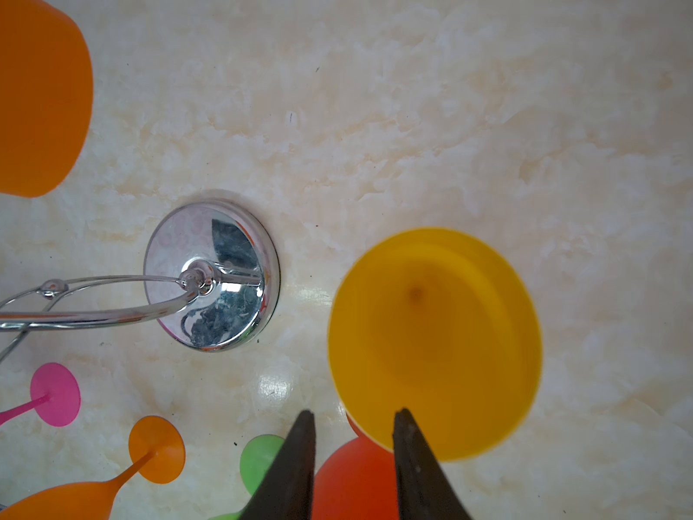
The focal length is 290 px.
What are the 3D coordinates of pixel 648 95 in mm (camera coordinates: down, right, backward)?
(-123, 241, -229)

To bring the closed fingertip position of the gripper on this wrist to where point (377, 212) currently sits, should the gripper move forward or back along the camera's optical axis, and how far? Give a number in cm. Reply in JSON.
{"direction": "forward", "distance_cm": 18.2}

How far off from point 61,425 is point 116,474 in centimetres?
9.1

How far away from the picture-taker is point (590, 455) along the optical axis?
9.86 inches

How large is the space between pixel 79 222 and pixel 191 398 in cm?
23.3

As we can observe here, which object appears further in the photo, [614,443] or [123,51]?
[123,51]

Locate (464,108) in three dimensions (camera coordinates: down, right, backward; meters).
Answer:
(-0.125, 0.105, -0.256)

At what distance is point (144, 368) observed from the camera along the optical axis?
33.8cm

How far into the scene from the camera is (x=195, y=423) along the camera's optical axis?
32.9 cm

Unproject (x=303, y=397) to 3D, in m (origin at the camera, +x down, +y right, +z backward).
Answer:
(0.133, -0.044, -0.301)

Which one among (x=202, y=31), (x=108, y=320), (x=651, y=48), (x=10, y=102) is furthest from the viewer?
(x=202, y=31)

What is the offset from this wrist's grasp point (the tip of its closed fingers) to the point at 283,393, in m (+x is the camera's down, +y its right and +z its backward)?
(0.080, -0.066, -0.211)

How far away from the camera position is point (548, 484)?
25.8cm

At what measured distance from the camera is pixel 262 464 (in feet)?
1.023

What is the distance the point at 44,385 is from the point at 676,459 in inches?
26.10

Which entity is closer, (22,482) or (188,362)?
(188,362)

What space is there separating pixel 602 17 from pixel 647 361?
0.267 metres

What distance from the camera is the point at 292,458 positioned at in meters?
0.073

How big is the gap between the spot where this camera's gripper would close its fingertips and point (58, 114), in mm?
163

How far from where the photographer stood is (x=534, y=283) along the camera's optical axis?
0.828 ft

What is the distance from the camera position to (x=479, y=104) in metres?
0.253

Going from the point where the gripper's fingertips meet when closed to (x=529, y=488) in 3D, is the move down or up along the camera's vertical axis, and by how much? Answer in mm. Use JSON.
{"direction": "down", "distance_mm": 145}

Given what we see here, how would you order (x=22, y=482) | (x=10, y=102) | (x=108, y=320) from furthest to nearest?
(x=22, y=482), (x=108, y=320), (x=10, y=102)

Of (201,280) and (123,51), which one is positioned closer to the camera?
(201,280)

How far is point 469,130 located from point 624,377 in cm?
23.9

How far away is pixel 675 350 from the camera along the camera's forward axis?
9.20 inches

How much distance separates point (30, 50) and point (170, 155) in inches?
8.59
